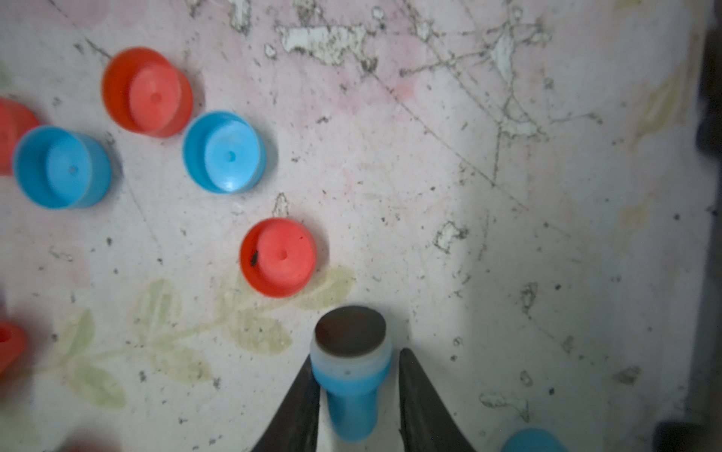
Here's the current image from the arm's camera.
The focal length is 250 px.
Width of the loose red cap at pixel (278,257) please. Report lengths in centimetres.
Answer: 2.7 centimetres wide.
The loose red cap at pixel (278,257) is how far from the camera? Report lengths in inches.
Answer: It's about 3.7 inches away.
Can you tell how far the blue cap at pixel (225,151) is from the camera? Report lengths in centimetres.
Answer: Approximately 9.2 centimetres.
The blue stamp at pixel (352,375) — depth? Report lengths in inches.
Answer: Depth: 2.9 inches.
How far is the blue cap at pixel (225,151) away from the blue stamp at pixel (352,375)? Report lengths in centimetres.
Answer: My estimate is 8.2 centimetres.
